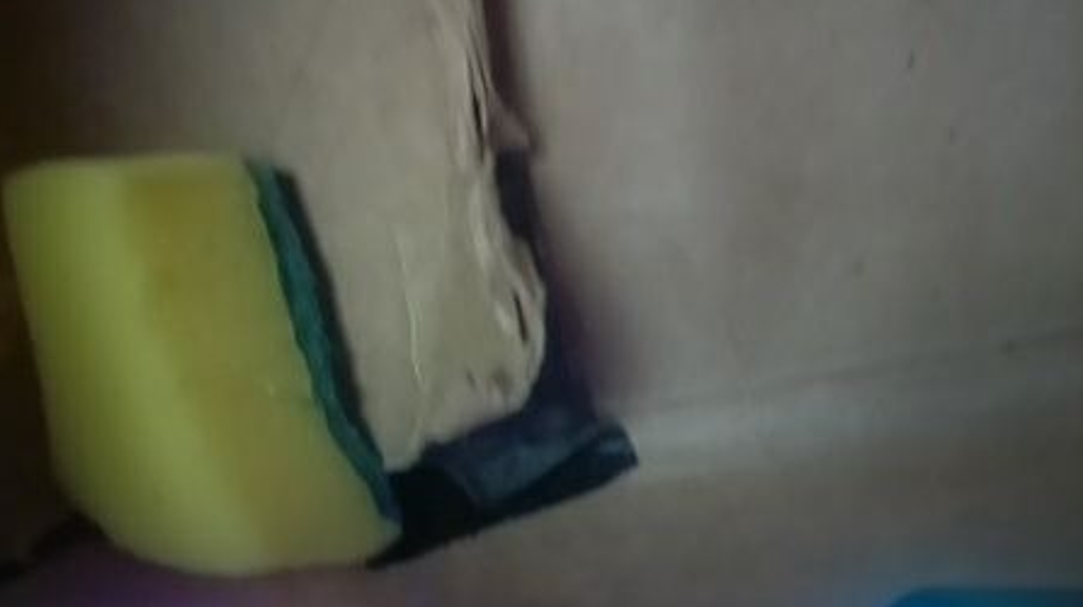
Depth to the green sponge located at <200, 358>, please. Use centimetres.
10.8
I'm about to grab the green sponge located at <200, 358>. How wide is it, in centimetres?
4.2
